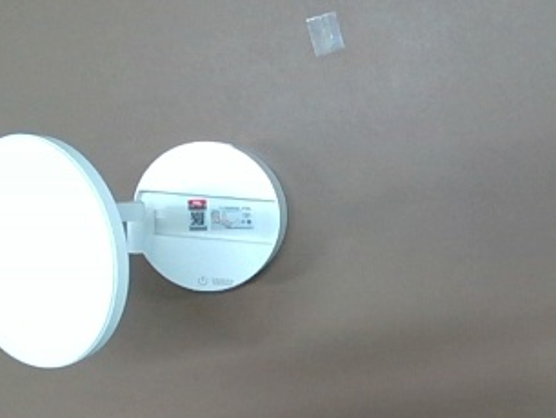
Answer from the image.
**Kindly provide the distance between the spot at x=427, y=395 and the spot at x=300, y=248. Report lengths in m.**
about 0.163 metres

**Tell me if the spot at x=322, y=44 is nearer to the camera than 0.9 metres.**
yes

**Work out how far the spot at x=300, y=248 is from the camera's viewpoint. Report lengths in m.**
about 0.582 metres

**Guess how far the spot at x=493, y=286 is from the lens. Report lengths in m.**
about 0.558 metres

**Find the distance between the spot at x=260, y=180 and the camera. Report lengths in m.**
about 0.551 metres

